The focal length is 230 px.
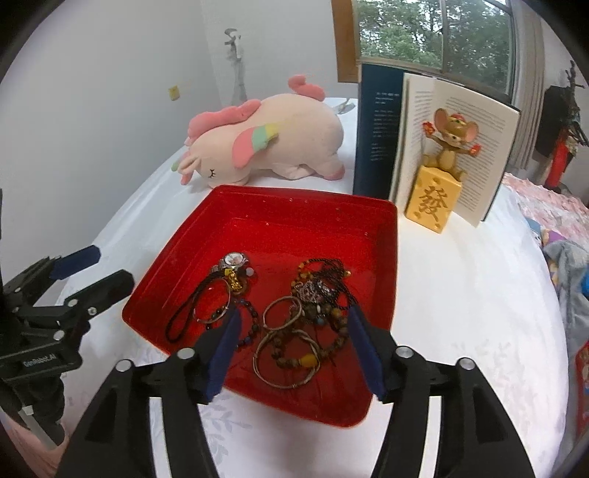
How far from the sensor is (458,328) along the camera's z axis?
0.193 metres

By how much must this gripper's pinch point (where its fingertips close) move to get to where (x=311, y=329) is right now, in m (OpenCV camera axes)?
(0.017, 0.045, 0.095)

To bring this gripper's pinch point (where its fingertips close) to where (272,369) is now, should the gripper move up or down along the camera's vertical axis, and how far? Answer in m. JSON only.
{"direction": "down", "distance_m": 0.080}

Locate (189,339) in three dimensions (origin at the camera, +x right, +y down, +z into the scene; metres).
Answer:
(-0.122, 0.103, 0.228)

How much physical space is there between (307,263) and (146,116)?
135.2 centimetres

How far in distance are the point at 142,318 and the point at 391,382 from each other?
0.259m

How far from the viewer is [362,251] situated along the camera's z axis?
282 millimetres

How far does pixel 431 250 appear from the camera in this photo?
10.63 inches

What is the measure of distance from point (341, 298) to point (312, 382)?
0.097 meters

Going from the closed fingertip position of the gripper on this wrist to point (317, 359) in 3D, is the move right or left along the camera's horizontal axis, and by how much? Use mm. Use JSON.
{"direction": "right", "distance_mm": 21}

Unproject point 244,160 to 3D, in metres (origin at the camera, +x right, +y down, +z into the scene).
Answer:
(-0.074, -0.135, 0.315)

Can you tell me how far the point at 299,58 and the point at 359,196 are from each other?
1616 mm

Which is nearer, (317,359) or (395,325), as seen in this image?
(317,359)

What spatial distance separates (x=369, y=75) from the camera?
0.625ft

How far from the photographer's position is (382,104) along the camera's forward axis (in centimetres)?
22.0

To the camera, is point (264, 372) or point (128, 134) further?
point (128, 134)

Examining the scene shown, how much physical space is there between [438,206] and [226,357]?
312mm

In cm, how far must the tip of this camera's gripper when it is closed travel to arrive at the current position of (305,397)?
11.1

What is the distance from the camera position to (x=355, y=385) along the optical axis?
0.179 meters

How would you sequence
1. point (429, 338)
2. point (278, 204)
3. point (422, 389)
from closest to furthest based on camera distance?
point (422, 389), point (429, 338), point (278, 204)

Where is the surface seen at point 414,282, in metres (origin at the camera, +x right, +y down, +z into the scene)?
(0.145, 0.038, 0.243)

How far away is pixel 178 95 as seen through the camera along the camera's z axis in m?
1.093

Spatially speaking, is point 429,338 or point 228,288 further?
point 228,288

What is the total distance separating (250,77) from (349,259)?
1.739 metres

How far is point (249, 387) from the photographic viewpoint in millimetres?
189

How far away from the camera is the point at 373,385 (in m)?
0.071

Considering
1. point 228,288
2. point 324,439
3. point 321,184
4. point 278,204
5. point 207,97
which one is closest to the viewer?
point 324,439
